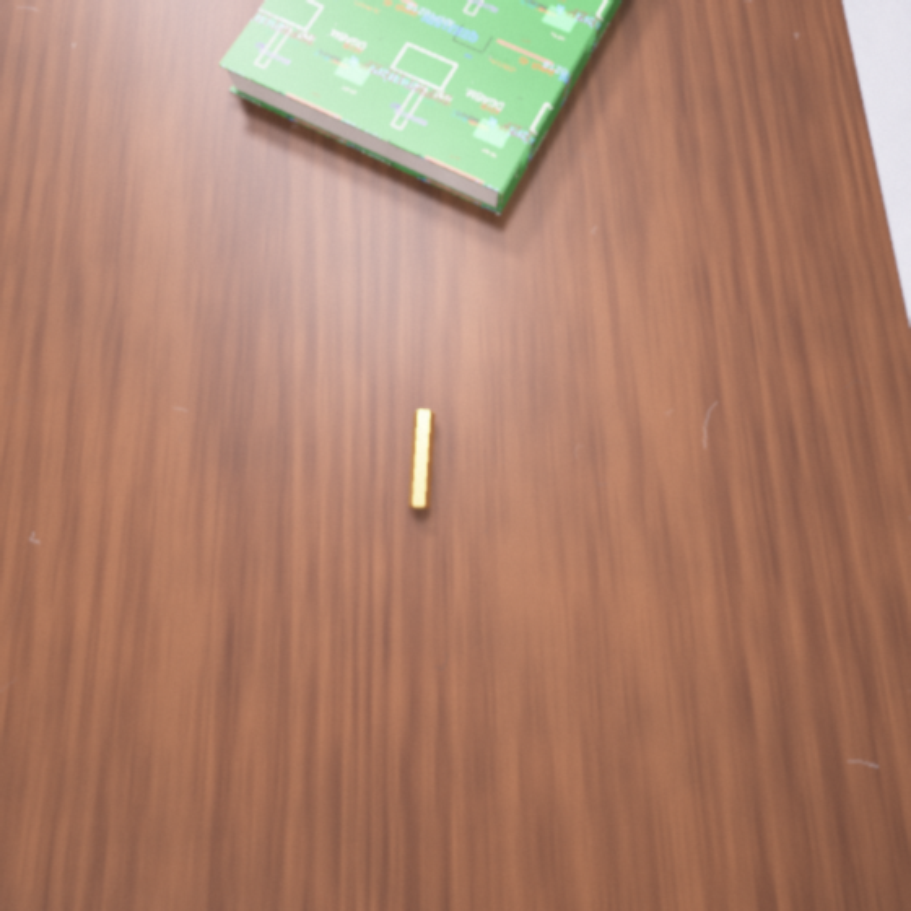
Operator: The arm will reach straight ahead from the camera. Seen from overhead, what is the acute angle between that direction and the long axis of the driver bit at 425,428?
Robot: 1°
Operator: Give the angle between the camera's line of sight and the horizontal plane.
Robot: 76°
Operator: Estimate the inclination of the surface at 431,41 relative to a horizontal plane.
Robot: 0°
